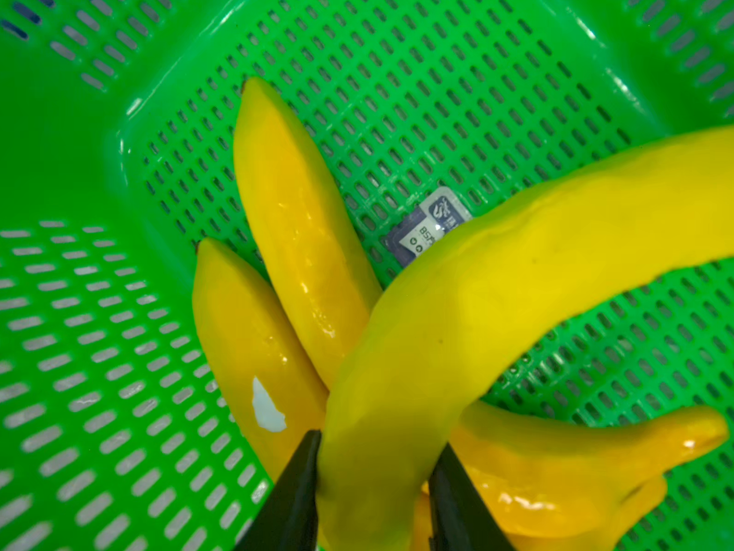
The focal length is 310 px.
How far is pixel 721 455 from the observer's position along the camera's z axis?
138 mm

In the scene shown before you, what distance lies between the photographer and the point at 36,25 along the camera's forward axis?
0.426ft

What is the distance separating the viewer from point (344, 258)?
0.123 metres

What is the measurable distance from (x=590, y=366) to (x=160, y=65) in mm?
256

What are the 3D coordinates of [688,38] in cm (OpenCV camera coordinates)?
(12.6, -8.7, 11.7)

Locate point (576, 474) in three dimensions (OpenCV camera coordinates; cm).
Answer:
(7.8, 6.9, 11.4)

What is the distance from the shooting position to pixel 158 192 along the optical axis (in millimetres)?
168

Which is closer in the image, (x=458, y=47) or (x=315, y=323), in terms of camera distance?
(x=315, y=323)

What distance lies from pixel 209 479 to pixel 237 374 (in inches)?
1.84

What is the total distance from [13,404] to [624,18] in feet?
0.884

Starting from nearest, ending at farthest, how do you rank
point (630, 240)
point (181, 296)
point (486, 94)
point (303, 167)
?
1. point (630, 240)
2. point (303, 167)
3. point (486, 94)
4. point (181, 296)

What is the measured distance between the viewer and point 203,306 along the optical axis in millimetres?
140

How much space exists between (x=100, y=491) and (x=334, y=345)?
0.313 feet

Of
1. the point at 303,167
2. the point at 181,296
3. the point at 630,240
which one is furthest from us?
the point at 181,296

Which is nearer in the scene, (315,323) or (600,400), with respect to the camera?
(315,323)

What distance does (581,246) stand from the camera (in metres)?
0.071

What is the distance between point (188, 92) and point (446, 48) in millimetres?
133

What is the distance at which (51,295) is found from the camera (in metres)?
0.131

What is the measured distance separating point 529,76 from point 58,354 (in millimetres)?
228

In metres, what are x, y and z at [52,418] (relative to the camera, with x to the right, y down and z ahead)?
(-0.112, 0.048, 0.115)

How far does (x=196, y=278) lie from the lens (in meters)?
0.146

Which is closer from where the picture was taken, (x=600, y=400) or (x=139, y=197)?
(x=600, y=400)

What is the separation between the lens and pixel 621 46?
0.432ft
